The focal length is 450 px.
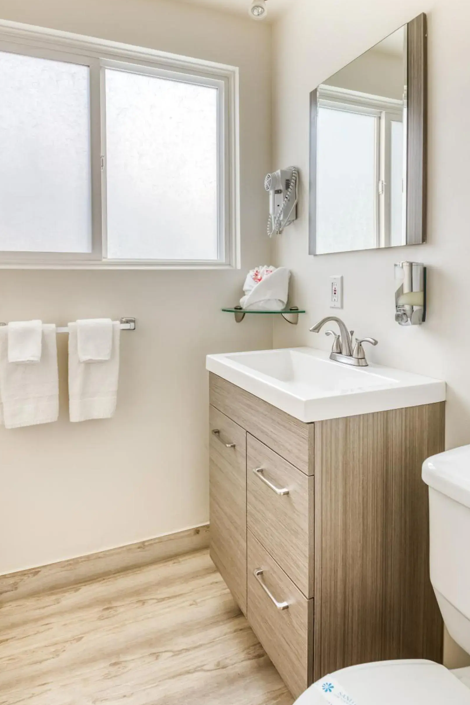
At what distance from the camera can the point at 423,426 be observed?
1205 mm

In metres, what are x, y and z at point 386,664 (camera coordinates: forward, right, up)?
(0.89, 0.30, -0.62)

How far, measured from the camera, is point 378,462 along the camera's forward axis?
114cm

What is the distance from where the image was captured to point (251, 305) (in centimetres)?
194

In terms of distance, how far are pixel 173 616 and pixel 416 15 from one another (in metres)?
2.09

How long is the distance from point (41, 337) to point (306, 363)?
0.98 m

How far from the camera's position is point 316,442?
3.50 feet

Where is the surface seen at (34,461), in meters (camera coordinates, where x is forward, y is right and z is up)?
(1.77, -0.79, -0.43)

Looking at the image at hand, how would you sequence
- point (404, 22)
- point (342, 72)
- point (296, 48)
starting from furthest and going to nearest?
point (296, 48) > point (342, 72) > point (404, 22)

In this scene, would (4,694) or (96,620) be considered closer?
(4,694)

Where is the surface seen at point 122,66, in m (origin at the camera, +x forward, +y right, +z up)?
(1.86, -0.46, 1.17)

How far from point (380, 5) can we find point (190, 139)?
0.89m

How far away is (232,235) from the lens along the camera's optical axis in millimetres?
2106

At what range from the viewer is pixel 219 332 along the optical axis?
6.76ft

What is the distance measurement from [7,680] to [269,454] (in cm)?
110

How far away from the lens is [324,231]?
174 centimetres

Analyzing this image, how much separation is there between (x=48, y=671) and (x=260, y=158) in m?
2.14

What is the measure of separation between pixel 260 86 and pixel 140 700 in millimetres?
2382

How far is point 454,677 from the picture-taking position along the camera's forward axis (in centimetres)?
86

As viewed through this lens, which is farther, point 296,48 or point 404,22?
point 296,48

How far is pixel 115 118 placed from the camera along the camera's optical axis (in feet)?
6.12

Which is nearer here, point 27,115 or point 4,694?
point 4,694

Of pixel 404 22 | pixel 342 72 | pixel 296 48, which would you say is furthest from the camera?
pixel 296 48
